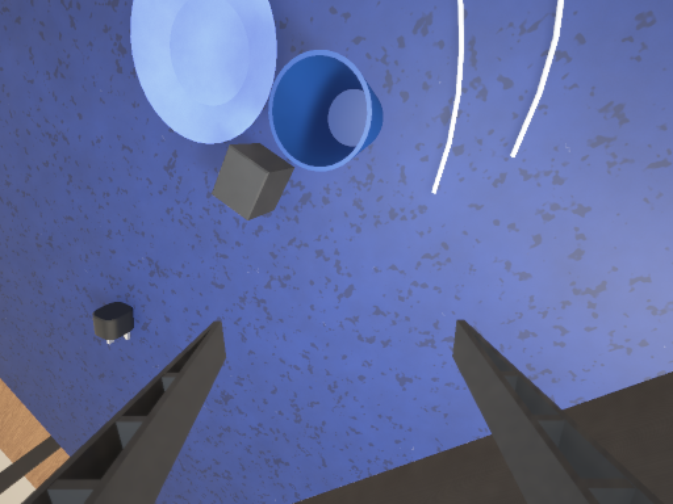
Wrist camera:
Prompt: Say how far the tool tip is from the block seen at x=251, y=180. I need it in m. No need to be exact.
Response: 0.21 m.

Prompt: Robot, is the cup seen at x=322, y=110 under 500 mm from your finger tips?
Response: yes

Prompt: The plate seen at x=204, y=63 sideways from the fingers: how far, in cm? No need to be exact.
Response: Something like 13 cm left.

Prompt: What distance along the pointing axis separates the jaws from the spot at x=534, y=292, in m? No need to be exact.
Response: About 0.16 m along the axis.

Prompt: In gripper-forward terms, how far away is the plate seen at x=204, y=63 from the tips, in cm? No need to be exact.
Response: It's 26 cm.

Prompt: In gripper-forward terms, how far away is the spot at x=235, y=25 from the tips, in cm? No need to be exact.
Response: Around 24 cm forward.

